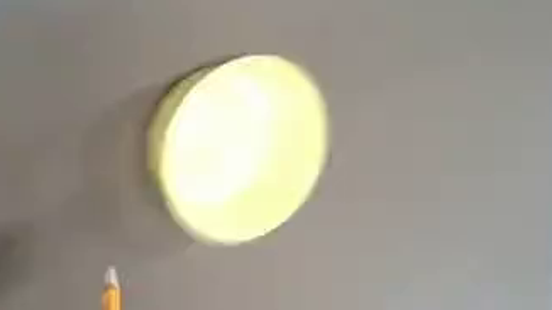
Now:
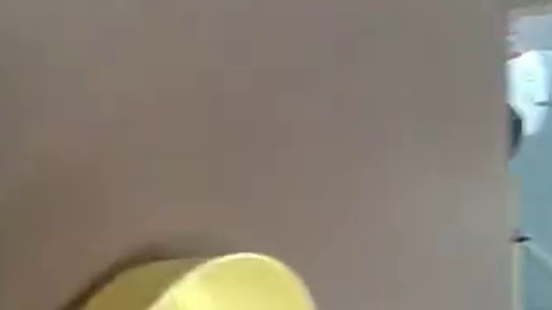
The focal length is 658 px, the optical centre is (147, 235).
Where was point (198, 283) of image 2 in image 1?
[254, 83]
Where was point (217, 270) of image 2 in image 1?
[261, 71]
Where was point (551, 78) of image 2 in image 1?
out of view
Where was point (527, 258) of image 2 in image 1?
out of view
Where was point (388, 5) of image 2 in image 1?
out of view
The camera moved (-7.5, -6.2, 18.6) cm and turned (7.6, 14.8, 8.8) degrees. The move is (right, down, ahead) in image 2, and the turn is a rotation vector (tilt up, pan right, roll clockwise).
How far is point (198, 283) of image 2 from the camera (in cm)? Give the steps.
Match in image 1: (254, 83)
Lens distortion: small
With the camera's turn undone = (254, 83) rotated by (-7.6, -14.8, -8.8) degrees = (66, 172)
Parallax in x = 66 − 198 = -132 px
Pixels from centre = 66 − 147 = -81 px
Depth = (focal length × move right − pixels from centre × move ahead) ÷ parallax = (658 × (-7.5) − (-81) × 18.6) ÷ (-132) = (-4935 − (-1506.6)) ÷ (-132) = -3428.4 ÷ (-132) = 26.0 cm
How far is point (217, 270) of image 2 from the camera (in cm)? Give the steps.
Match in image 1: (261, 71)
Lens distortion: small
With the camera's turn undone = (261, 71) rotated by (-7.6, -14.8, -8.8) degrees = (71, 160)
Parallax in x = 71 − 217 = -146 px
Pixels from centre = 71 − 147 = -76 px
Depth = (focal length × move right − pixels from centre × move ahead) ÷ parallax = (658 × (-7.5) − (-76) × 18.6) ÷ (-146) = (-4935 − (-1413.6)) ÷ (-146) = -3521.4 ÷ (-146) = 24.1 cm
